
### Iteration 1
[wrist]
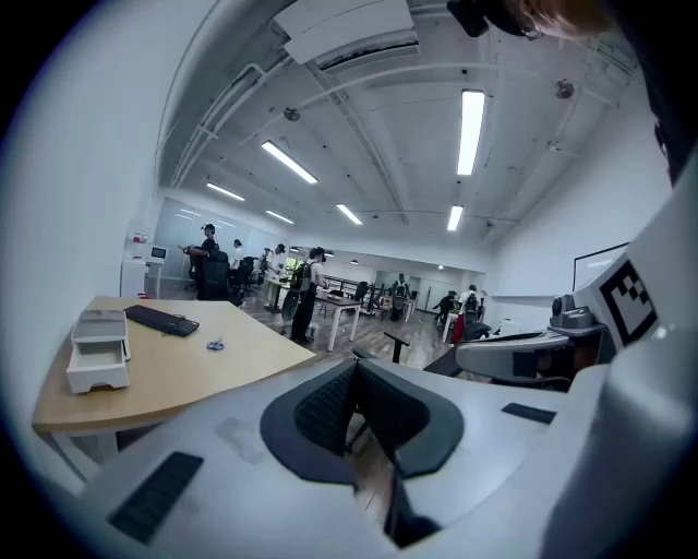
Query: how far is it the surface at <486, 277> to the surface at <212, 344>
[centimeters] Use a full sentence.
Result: Measured in 3D, the distance from the surface at <486, 277> to the surface at <212, 344> is 599 centimetres.
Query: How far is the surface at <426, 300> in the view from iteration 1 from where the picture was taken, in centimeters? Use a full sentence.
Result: Relative to the camera, the surface at <426, 300> in the view from iteration 1 sits at a depth of 543 centimetres.
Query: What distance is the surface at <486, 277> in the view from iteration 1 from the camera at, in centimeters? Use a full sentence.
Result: From the lens, the surface at <486, 277> in the view from iteration 1 is about 425 centimetres away.

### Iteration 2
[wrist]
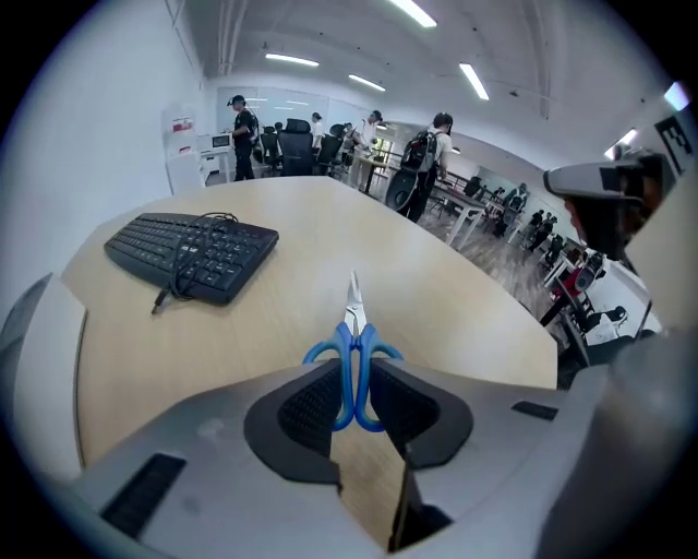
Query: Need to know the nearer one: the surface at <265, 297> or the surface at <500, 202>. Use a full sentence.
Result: In this photo, of the surface at <265, 297> and the surface at <500, 202>, the one closer to the camera is the surface at <265, 297>.
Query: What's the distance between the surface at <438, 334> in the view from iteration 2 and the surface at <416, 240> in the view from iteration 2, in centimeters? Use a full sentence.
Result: The straight-line distance between the surface at <438, 334> in the view from iteration 2 and the surface at <416, 240> in the view from iteration 2 is 24 centimetres.
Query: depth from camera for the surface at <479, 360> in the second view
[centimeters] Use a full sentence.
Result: The surface at <479, 360> in the second view lies at roughly 17 centimetres from the camera.
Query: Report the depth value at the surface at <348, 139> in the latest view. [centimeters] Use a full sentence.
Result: The distance between the lens and the surface at <348, 139> in the latest view is 258 centimetres.
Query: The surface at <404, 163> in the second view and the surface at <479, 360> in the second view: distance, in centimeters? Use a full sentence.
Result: The vector from the surface at <404, 163> in the second view to the surface at <479, 360> in the second view has a length of 188 centimetres.
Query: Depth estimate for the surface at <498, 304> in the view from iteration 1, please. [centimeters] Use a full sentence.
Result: The surface at <498, 304> in the view from iteration 1 has a depth from the camera of 338 centimetres.
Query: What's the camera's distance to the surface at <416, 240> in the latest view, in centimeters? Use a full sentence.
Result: Along the camera's viewing axis, the surface at <416, 240> in the latest view is 37 centimetres out.
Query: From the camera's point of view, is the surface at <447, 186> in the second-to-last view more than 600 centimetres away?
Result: nope
